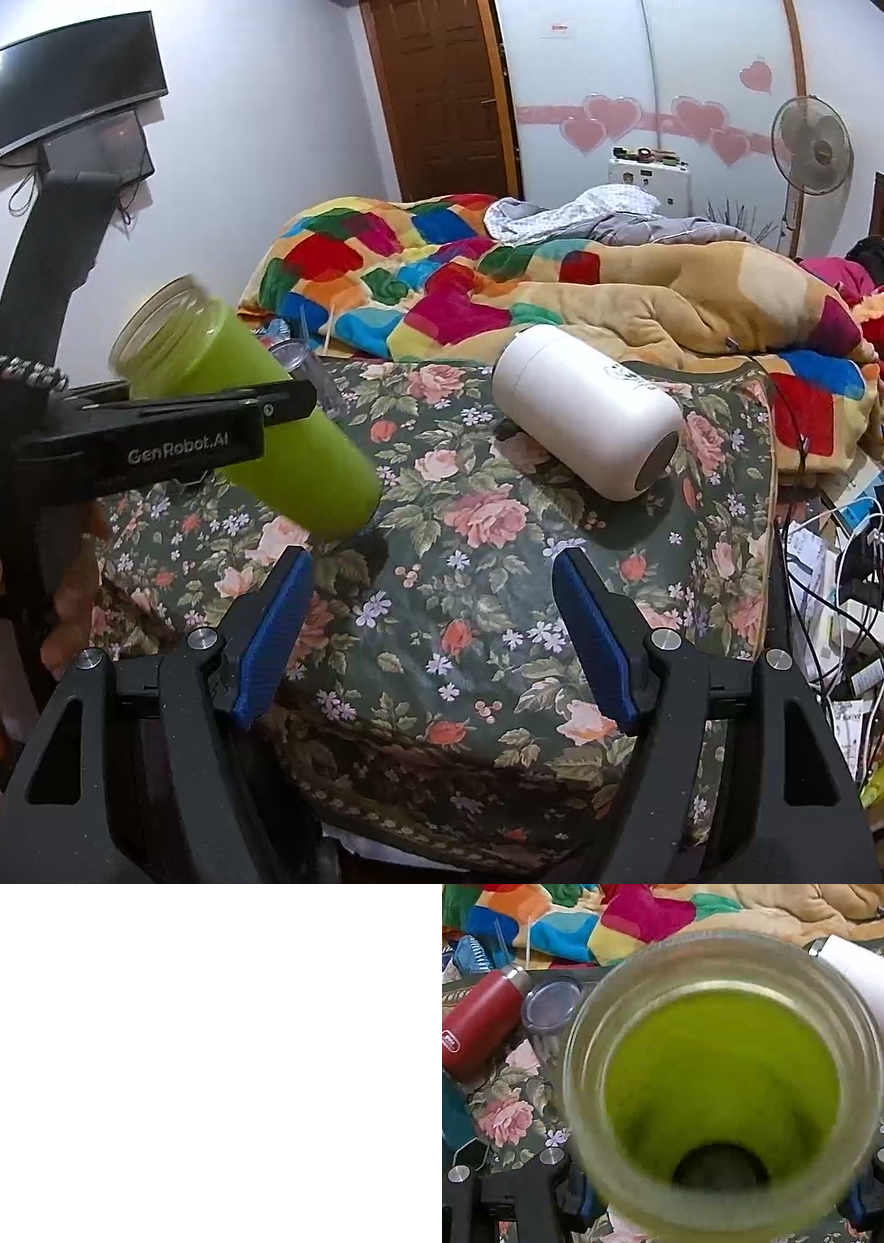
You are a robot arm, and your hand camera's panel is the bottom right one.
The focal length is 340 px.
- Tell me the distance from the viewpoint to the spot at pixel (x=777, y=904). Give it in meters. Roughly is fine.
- 0.55 meters or so.
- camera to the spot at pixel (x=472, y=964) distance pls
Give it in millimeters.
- The depth is 529 millimeters.
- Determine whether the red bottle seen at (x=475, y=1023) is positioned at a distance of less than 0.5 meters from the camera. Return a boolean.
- True
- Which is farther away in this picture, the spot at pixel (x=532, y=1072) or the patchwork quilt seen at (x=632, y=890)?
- The patchwork quilt seen at (x=632, y=890) is farther.
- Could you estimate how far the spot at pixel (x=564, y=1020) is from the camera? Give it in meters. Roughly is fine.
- Its depth is about 0.23 meters.
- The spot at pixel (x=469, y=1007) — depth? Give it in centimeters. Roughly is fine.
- 29 centimeters, roughly.
